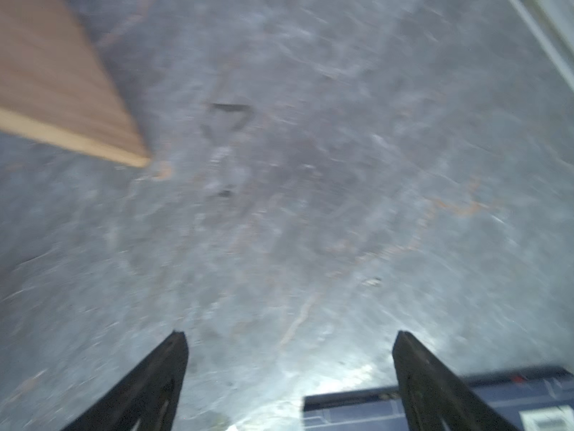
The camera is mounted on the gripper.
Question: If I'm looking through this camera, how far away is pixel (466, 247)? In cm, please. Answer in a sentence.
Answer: Measured from the camera, pixel (466, 247) is 17.5 centimeters away.

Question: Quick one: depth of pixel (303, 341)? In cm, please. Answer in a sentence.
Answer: The z-distance from the camera to pixel (303, 341) is 19.5 centimeters.

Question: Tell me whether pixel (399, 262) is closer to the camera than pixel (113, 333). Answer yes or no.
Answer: yes

